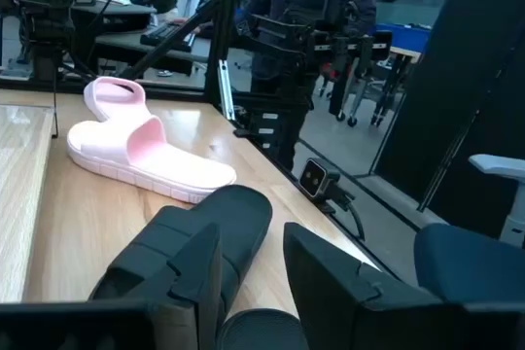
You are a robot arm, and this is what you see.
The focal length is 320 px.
If the end effector travels 50 centimeters straight along where it's pointed, does it stop short of the pink slide @ (120, 149)? True or false?
=> False
Does the end effector need a leftward or rightward shift to align with the pink slide @ (120, 149)? Reply in plain English.
=> My answer: left.
